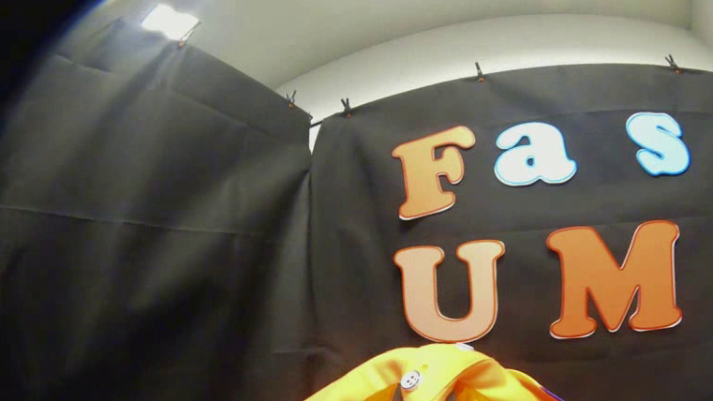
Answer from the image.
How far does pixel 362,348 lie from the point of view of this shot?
Approx. 92.2 cm.
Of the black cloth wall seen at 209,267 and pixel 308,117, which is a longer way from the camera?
Pixel 308,117.
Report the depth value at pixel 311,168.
Approx. 130.7 cm.
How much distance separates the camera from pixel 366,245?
Approx. 104.8 cm.
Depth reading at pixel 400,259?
Approx. 96.8 cm.
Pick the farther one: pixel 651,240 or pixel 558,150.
Pixel 558,150.
